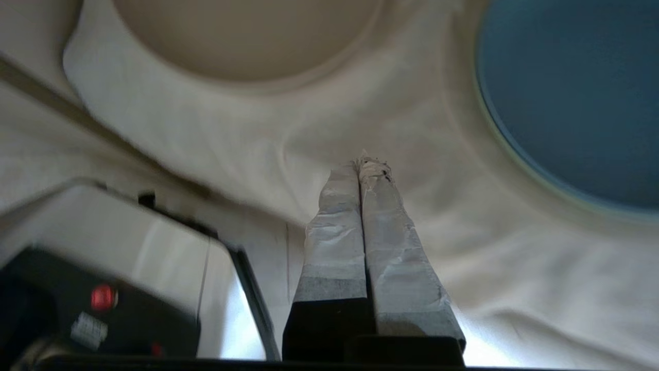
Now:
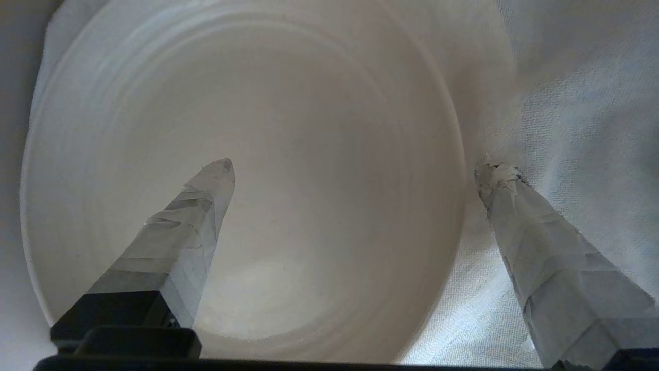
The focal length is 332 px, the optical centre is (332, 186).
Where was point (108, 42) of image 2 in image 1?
out of view
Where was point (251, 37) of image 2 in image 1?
out of view
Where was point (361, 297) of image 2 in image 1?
[315, 58]
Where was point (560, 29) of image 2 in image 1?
out of view
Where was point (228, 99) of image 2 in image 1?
out of view
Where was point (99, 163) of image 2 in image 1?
out of view
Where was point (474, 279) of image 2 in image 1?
[375, 67]
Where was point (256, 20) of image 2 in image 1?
out of view
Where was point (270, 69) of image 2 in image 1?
out of view
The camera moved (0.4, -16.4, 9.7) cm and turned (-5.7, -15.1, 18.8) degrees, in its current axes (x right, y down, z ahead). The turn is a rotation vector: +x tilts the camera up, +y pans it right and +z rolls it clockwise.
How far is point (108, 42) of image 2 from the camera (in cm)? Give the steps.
Same point in image 1: out of view, so can't triangulate
Depth ≈ 15.3 cm
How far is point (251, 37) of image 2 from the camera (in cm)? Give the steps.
Same point in image 1: out of view, so can't triangulate
Depth ≈ 14.8 cm
